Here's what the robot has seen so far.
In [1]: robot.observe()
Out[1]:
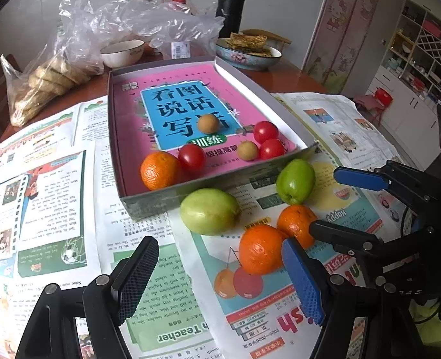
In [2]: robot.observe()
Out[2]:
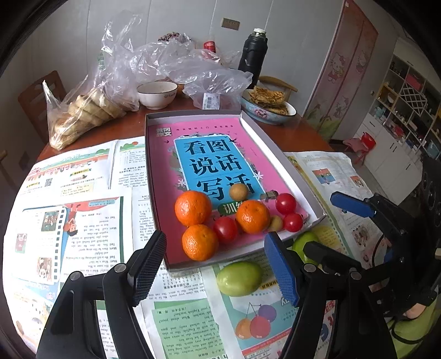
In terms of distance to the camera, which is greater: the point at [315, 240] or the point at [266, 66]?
the point at [266, 66]

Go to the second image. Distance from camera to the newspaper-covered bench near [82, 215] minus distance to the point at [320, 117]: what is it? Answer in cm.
-146.0 cm

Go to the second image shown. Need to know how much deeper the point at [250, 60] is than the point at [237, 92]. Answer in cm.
20.5 cm

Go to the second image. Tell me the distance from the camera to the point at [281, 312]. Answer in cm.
15.7 cm

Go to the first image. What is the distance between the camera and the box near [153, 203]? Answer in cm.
16.4 cm

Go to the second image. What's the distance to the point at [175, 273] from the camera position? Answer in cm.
17.4 cm

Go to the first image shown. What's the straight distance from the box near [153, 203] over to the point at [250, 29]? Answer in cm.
142.9 cm

